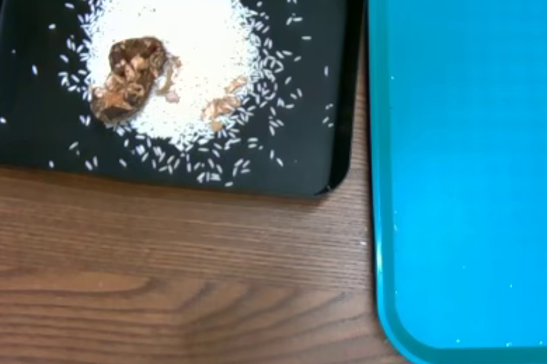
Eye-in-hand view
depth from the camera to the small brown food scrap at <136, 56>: 29.9 cm.
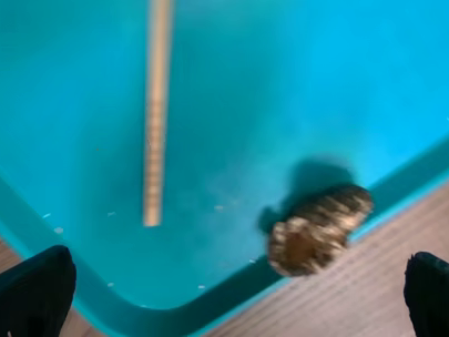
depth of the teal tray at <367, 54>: 19.3 cm.
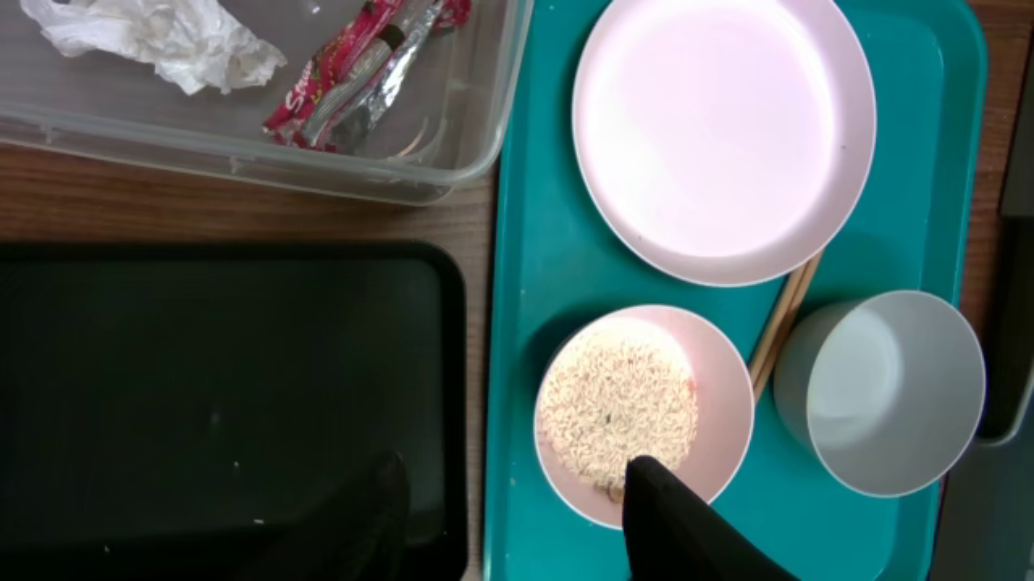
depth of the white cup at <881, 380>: 34.5 cm.
